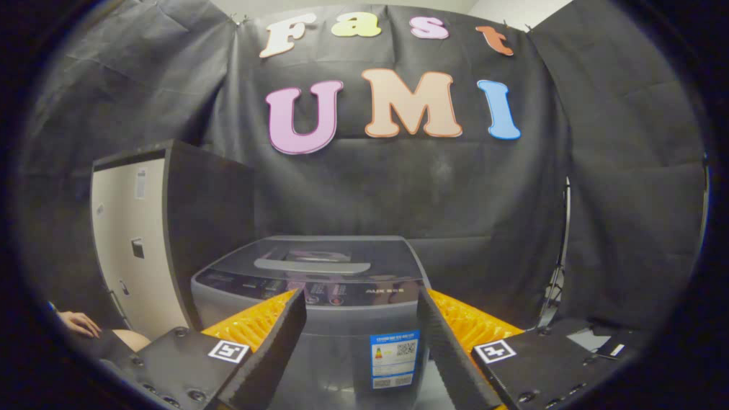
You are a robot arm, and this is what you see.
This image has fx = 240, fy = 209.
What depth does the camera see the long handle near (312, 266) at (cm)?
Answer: 38.8 cm
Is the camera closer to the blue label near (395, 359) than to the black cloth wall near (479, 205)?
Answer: yes
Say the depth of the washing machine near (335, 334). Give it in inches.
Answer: 8.7 in
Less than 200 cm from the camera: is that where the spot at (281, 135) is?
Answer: yes
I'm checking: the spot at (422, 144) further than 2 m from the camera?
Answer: no
